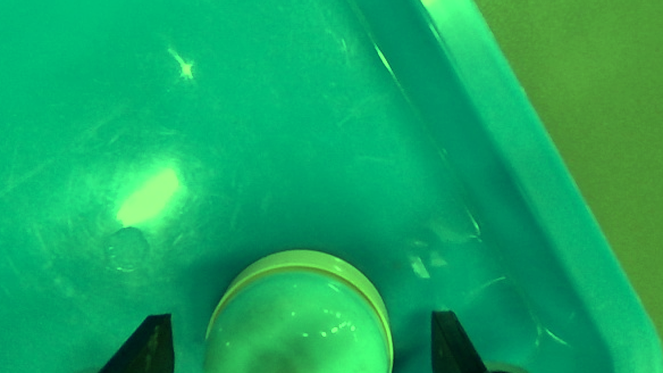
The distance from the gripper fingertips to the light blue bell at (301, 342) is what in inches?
That's about 1.6 inches.
